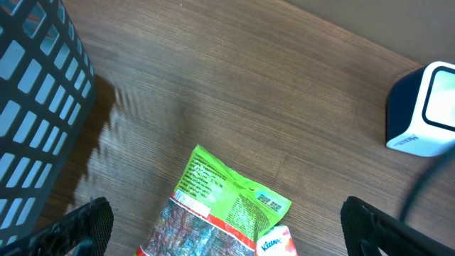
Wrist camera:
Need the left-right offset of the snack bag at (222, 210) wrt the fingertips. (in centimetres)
Left by 0.6 centimeters
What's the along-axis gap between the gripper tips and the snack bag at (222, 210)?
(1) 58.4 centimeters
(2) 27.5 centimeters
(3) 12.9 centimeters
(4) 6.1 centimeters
3
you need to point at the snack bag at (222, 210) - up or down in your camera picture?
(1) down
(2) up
1
